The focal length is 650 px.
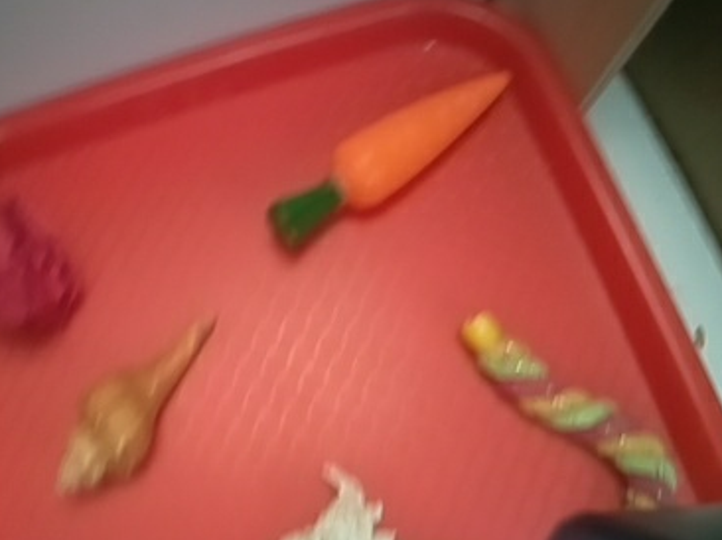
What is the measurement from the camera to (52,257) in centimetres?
24.2

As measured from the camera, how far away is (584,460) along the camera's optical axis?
0.832ft

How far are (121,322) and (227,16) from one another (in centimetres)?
13.4

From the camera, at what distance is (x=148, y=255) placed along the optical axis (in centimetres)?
26.7

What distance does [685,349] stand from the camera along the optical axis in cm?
25.5

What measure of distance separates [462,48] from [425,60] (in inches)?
0.69

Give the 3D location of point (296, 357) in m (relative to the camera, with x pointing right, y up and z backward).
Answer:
(-0.025, -0.035, -0.259)

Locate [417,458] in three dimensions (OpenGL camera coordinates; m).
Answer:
(0.023, -0.073, -0.250)

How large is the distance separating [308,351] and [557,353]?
10.0cm

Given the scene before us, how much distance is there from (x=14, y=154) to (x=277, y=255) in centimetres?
12.2

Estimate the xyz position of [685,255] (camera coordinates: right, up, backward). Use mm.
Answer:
(143, 7, -297)

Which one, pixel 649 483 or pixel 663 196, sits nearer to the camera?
pixel 649 483

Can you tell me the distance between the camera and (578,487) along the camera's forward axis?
25.0 centimetres

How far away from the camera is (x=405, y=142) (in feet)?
0.90

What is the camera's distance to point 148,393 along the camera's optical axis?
0.24 meters

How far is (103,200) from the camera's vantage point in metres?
0.27

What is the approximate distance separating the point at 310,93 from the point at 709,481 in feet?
0.74

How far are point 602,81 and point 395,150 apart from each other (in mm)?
87

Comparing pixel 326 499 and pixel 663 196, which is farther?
pixel 663 196

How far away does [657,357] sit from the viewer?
0.26 meters
